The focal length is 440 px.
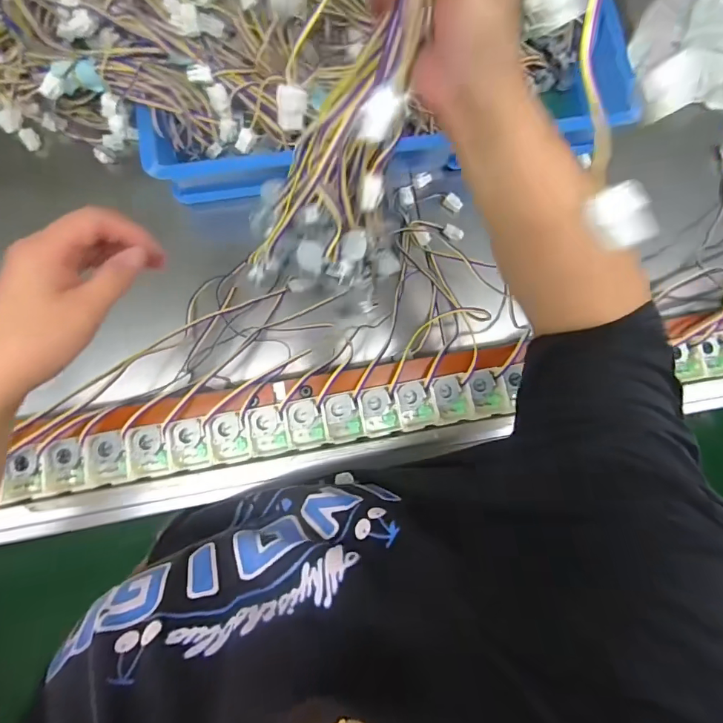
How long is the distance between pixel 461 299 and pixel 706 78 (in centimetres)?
46.5

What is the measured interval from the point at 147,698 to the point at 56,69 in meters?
0.559

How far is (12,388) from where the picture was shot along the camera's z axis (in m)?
0.219

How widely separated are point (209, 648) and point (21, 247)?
22.9cm

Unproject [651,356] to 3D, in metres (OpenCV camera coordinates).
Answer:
(0.185, -0.005, 0.285)

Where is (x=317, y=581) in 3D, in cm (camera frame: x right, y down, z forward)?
(-2.6, 12.4, 26.0)

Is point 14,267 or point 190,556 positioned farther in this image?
point 190,556

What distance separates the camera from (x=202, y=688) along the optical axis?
0.702 feet

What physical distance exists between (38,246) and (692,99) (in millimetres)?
837

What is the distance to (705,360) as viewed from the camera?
17.99 inches

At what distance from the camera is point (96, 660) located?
23.1 centimetres

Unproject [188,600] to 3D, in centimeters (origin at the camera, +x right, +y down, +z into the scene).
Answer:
(-10.1, 13.6, 26.1)

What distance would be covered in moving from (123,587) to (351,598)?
0.147 meters

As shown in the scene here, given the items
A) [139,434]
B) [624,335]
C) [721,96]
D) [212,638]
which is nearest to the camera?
[212,638]

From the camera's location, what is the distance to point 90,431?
387 millimetres

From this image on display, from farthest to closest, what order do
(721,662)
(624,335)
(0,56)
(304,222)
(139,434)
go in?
(0,56) → (139,434) → (304,222) → (624,335) → (721,662)

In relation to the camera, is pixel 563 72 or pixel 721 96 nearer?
pixel 563 72

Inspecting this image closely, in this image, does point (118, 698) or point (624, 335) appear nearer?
point (118, 698)

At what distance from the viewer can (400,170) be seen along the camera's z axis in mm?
593

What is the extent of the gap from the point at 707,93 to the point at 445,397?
2.080 ft

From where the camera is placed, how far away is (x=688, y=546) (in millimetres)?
209

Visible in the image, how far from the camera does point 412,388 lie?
1.405 ft

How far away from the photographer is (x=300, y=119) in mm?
261
